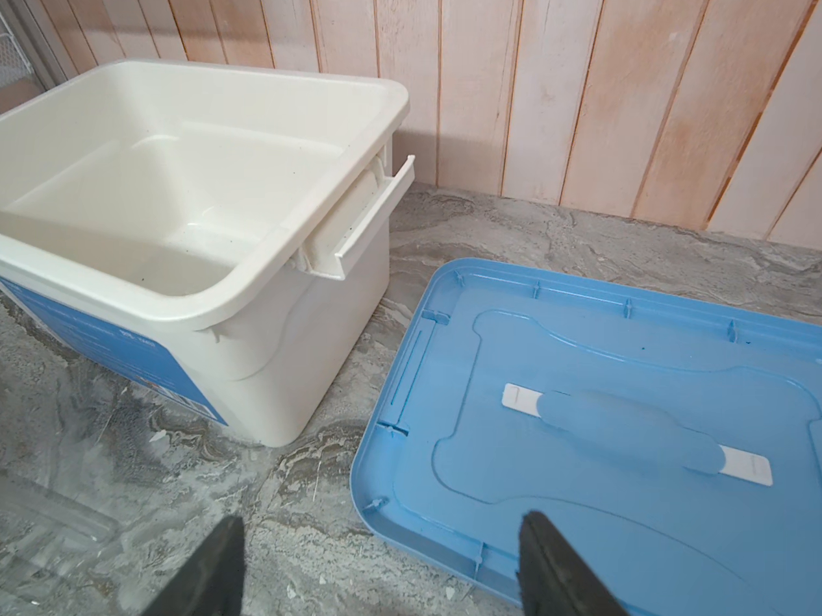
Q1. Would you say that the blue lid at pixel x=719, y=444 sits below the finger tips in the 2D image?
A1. No.

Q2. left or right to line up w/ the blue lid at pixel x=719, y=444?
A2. Right!

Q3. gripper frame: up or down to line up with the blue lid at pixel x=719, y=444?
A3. It's down.

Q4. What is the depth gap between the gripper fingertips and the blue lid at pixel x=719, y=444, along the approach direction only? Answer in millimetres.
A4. Something like 149mm.

